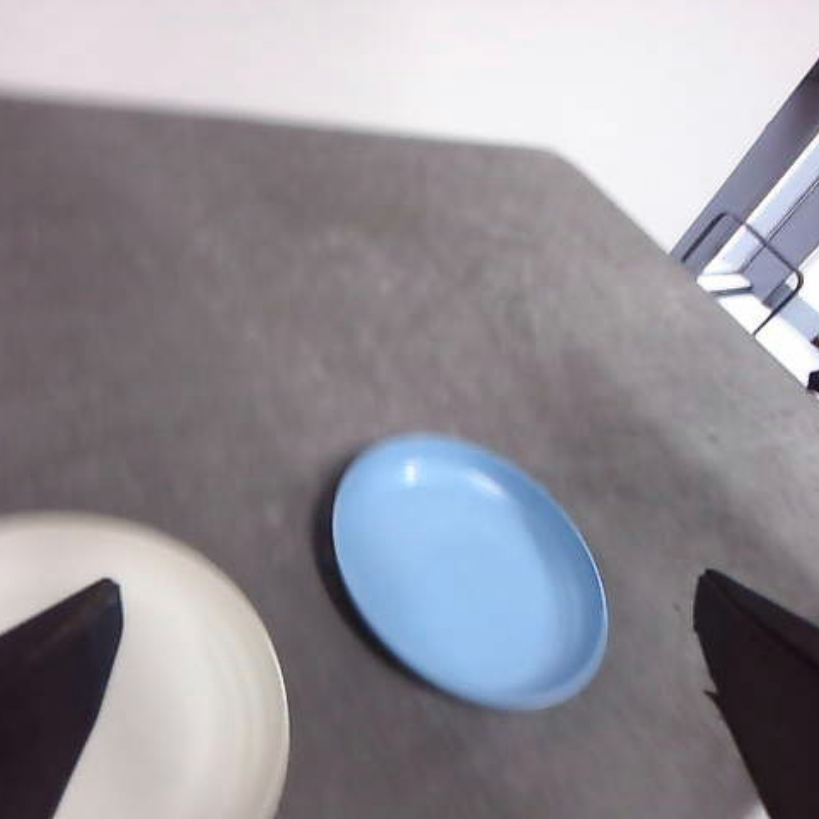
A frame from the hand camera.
With the gripper as reference, the white plate @ [188, 741] sits to the left.
The fingertips would draw even with the blue plate @ [470, 570] after a forward move of 34.8 centimeters.
From the hand's current position, the blue plate @ [470, 570] is to the right.
Depth-wise, along the approach, the white plate @ [188, 741] lies in front of the fingers by 18.9 centimeters.
In this camera frame, the fingers aim at the white plate @ [188, 741] once they move down.
